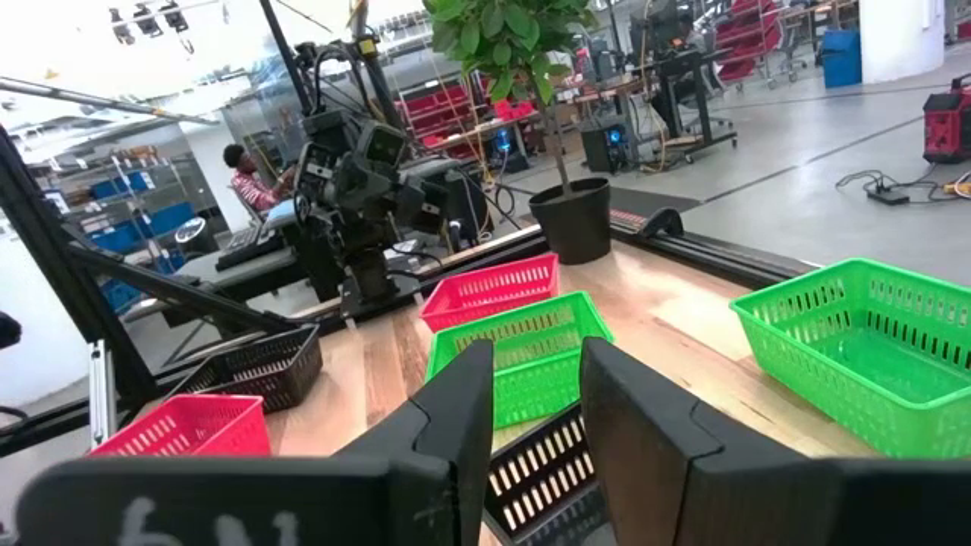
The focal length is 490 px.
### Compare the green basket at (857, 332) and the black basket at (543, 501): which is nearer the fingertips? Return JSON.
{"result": "black basket"}

